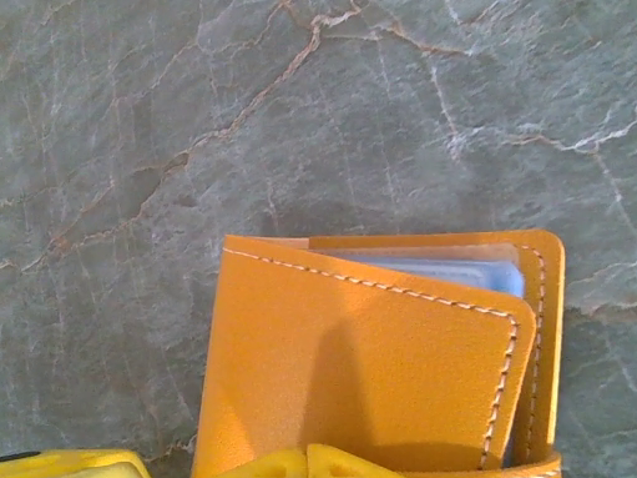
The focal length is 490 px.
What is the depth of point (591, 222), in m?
0.092
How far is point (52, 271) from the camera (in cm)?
18.5
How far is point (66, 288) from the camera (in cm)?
17.9
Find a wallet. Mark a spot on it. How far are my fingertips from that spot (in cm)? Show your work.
Where the fingertips would meet: pixel (313, 471), depth ≈ 9.3 cm
Wallet: pixel (413, 372), depth ≈ 8.9 cm
Ahead = object depth - fingertip depth = 8.9 - 9.3 = -0.4 cm
Right of the fingertips ≈ 1.8 cm
Down from the fingertips ≈ -2.0 cm
Total distance = √(ahead² + right² + down²) = √((-0.4)² + 1.8² + (-2.0)²) = 2.7 cm
